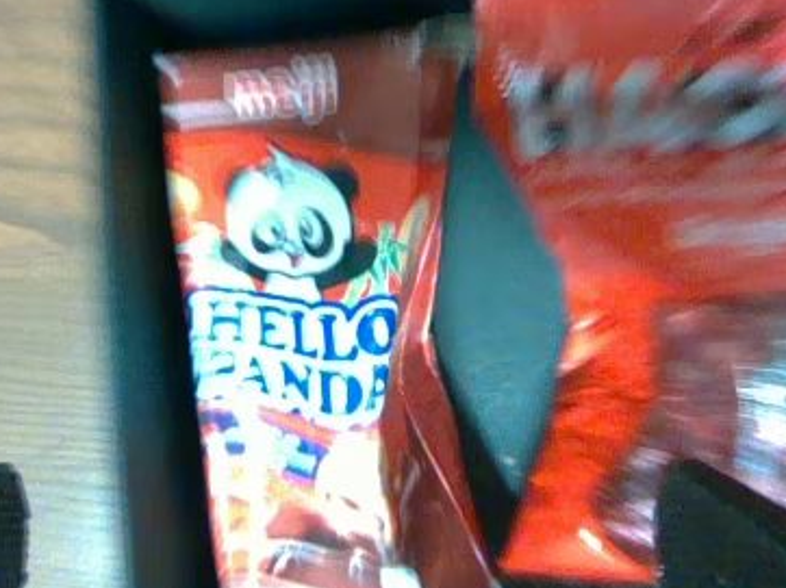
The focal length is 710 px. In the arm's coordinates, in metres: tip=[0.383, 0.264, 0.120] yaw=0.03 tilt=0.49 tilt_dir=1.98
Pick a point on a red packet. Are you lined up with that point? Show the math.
Red packet: pixel (754, 105)
Where the gripper would land: (384, 426)
Error right in the picture ≈ 0.076 m
Error up in the picture ≈ 0.069 m
Picture right, in the arm's axes = (cos(yaw), sin(yaw)) = (cos(0.03), sin(0.03)) = (1.000, 0.030)
Picture up, in the arm's axes = (-sin(yaw), cos(yaw)) = (-0.030, 1.000)
Move = error right × picture right + error up × picture up = 0.076 × (1.000, 0.030) + 0.069 × (-0.030, 1.000) = (0.074, 0.071) m
New position = tip + move = (0.383, 0.264) + (0.074, 0.071) = (0.457, 0.335) m
Length of the move = √(0.074² + 0.071²) = 0.103 m
Lined up (within 0.02 m)? 0.103 ≥ 0.02, so no
